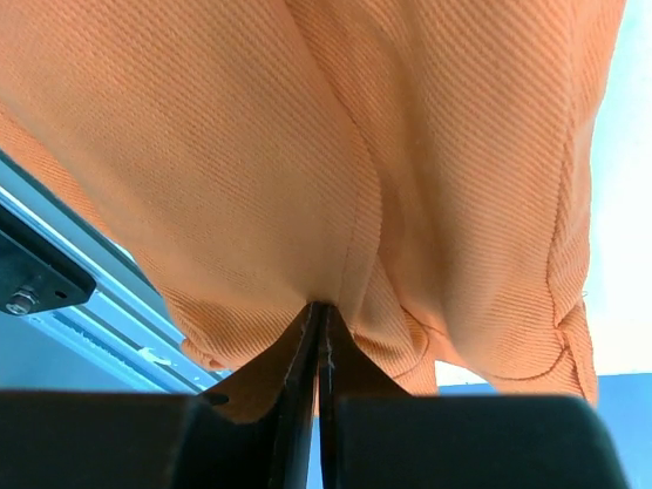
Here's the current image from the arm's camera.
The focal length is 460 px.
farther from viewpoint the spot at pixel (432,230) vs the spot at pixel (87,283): spot at pixel (87,283)
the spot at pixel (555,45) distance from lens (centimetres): 8
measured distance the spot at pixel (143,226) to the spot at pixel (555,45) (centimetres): 11
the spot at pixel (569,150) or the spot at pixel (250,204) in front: spot at pixel (569,150)
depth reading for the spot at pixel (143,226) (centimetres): 13
